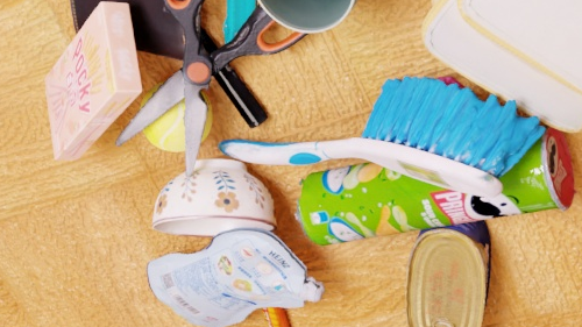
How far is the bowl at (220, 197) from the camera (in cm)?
98.6
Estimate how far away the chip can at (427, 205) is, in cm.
91.8
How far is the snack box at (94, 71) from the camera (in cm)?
93.6
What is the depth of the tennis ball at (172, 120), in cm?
96.2
